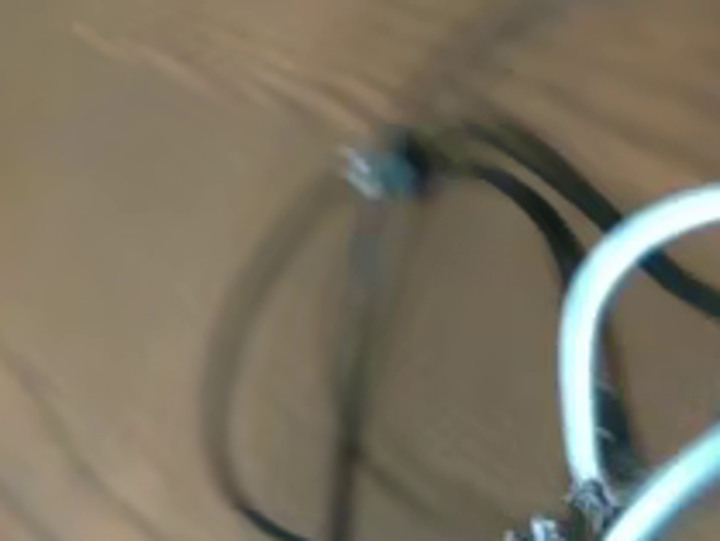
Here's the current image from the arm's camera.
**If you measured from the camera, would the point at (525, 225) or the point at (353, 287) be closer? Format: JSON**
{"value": "point at (525, 225)"}

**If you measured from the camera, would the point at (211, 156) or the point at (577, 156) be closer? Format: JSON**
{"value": "point at (577, 156)"}

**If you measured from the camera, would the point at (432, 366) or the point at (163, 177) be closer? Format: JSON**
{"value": "point at (432, 366)"}

